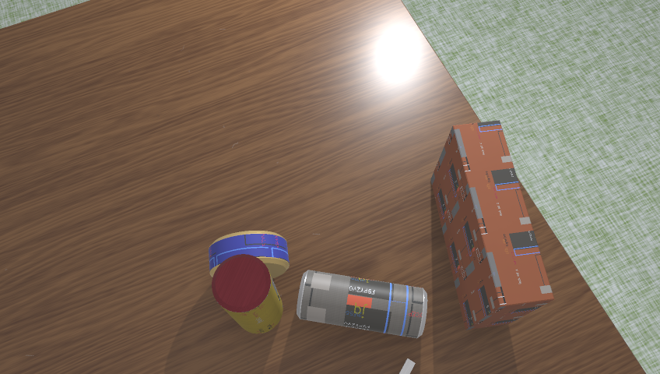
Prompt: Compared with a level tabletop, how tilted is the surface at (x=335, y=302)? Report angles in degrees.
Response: 19

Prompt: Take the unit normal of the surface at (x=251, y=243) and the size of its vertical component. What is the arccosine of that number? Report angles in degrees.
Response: 12

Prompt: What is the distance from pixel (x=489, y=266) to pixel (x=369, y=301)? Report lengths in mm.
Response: 131

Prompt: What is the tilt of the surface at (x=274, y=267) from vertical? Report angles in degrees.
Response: 0

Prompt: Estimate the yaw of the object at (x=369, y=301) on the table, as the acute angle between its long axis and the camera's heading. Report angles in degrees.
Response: 80

